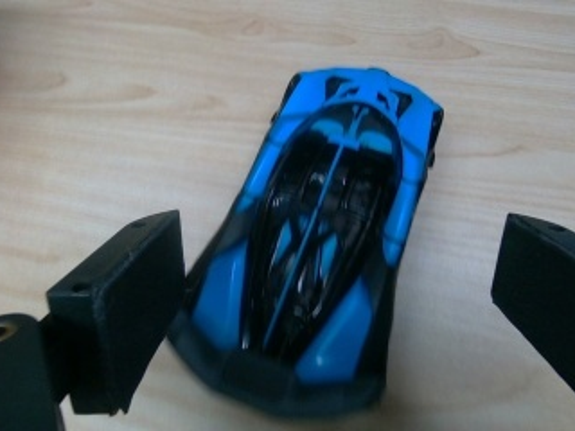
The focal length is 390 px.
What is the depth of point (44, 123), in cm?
19.2
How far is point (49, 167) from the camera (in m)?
0.179
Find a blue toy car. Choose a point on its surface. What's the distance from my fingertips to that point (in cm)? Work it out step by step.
Where the fingertips would meet: at (330, 237), depth ≈ 11.2 cm
Blue toy car: at (279, 334), depth ≈ 11.8 cm
Forward = object depth - fingertip depth = 11.8 - 11.2 = 0.6 cm
Right of the fingertips ≈ -1.5 cm
Down from the fingertips ≈ 3.0 cm
Total distance = √(forward² + right² + down²) = √(0.6² + (-1.5)² + 3.0²) = 3.4 cm
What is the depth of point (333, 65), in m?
0.206
